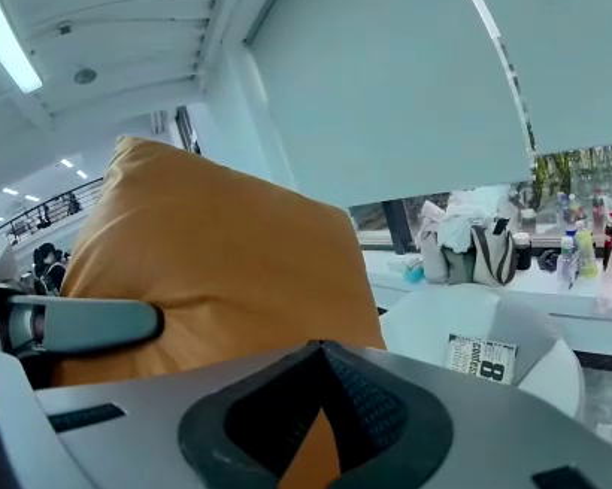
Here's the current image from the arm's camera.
the depth at the spot at x=505, y=348?
(A) 29 cm
(B) 53 cm
B
Of the spot at x=158, y=324 and the spot at x=508, y=227, which has the smaller depth?
(A) the spot at x=158, y=324
(B) the spot at x=508, y=227
A
Is it more than 100 cm from the camera to the spot at x=384, y=307?
(A) Yes
(B) No
A
Tell me the distance between the camera and the spot at x=209, y=33.
(A) 159 cm
(B) 270 cm
A
Give me the depth of the spot at x=532, y=203.
(A) 42 cm
(B) 92 cm
(C) 136 cm
(D) 63 cm
B
In this picture, how far from the camera is the spot at x=356, y=127?
(A) 180 cm
(B) 380 cm
(C) 124 cm
(D) 261 cm
C
how far the spot at x=356, y=127 from the spot at x=505, y=348
(A) 31 cm
(B) 131 cm
(C) 63 cm
(D) 15 cm
B
What is the true 3D distance from the spot at x=158, y=324 to the spot at x=209, y=33?
(A) 68 cm
(B) 135 cm
(C) 268 cm
C
